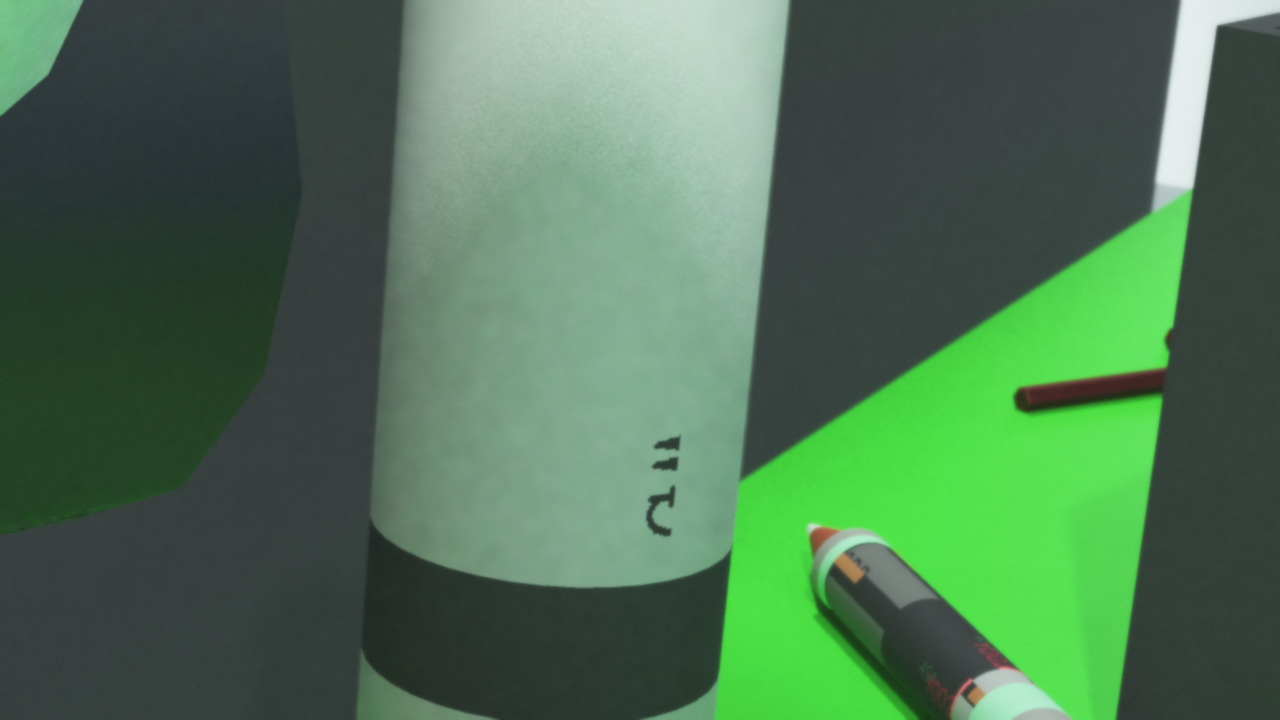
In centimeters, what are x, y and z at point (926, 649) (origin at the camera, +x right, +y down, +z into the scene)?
(4.6, 4.6, 45.6)

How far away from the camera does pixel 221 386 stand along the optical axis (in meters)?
0.192

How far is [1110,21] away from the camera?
1.290 metres

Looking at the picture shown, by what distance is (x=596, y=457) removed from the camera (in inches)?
15.19

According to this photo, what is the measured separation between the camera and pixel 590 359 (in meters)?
0.382

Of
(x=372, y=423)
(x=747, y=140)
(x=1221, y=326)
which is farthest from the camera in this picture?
(x=372, y=423)

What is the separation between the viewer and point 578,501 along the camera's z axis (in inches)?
15.24

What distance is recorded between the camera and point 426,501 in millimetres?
394

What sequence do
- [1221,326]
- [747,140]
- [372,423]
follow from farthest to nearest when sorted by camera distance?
[372,423]
[1221,326]
[747,140]

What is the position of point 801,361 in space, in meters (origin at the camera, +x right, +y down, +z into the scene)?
(0.056, 0.001, 0.995)

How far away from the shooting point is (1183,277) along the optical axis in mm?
413

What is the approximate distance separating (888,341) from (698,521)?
2.263 feet

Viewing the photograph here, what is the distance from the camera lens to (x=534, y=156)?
375 millimetres

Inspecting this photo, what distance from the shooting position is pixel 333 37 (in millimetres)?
656

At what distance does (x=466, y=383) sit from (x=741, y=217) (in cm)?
4.4

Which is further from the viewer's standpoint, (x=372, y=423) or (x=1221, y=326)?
(x=372, y=423)

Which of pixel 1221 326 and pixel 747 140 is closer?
pixel 747 140

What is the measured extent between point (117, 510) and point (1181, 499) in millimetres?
271

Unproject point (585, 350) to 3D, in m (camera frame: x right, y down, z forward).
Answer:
(-0.007, -0.001, 0.381)

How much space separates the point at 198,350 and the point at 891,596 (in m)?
0.297

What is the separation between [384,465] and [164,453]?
0.206 metres

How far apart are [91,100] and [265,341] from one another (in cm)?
2.4
